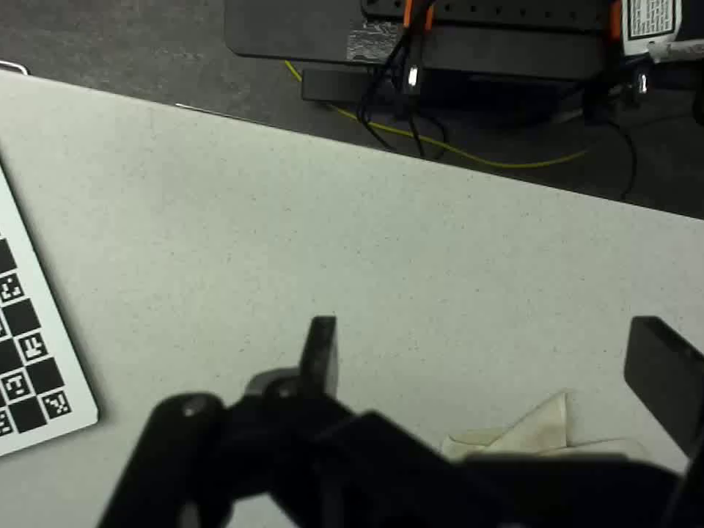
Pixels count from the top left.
depth to the cloth at x=538, y=433: 538 millimetres
sensor-to-spot at pixel x=364, y=81 distance: 1305 millimetres
nearer of the spot at pixel x=0, y=94 and the spot at pixel x=411, y=463: the spot at pixel x=411, y=463
depth at the spot at pixel x=369, y=326: 540 millimetres
